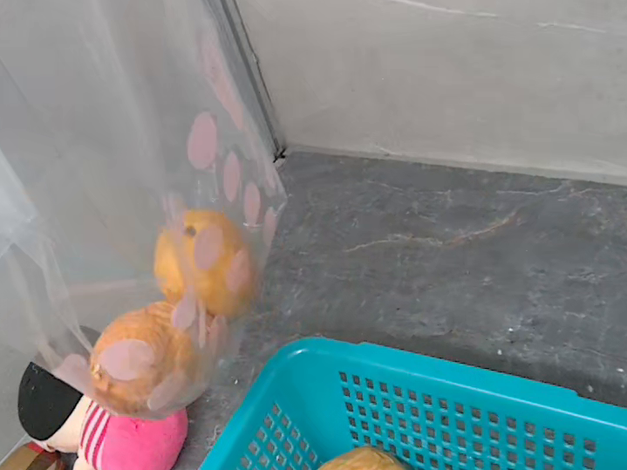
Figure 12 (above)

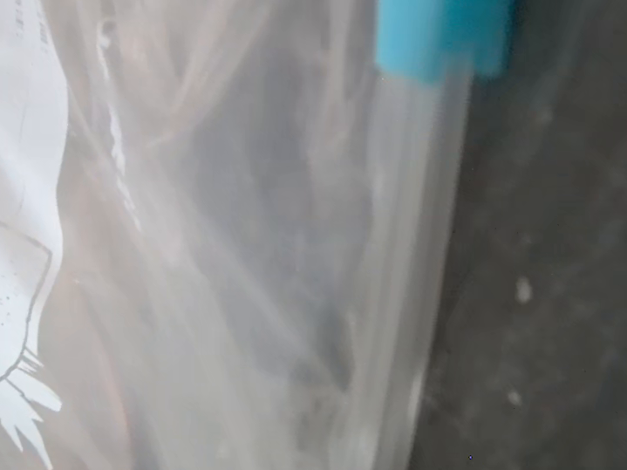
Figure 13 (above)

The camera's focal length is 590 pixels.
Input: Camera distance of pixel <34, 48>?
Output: Approximately 15.6 centimeters
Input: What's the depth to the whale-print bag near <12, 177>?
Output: Approximately 16.5 centimeters
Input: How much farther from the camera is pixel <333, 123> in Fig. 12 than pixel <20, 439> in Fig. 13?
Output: 63.9 centimeters
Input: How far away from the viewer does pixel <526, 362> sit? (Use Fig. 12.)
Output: Approximately 48.1 centimeters
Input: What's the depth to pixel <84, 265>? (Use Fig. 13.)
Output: Approximately 14.4 centimeters
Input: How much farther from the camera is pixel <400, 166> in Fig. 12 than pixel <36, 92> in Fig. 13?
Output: 57.6 centimeters
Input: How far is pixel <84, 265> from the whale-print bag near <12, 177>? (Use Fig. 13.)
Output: Approximately 4.2 centimeters
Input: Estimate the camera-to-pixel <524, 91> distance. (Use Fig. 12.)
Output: Approximately 62.8 centimeters
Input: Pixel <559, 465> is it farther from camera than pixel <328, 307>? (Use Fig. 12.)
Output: No
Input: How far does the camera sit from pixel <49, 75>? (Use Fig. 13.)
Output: Approximately 15.1 centimeters
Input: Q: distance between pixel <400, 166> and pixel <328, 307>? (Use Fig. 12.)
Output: Approximately 21.7 centimeters
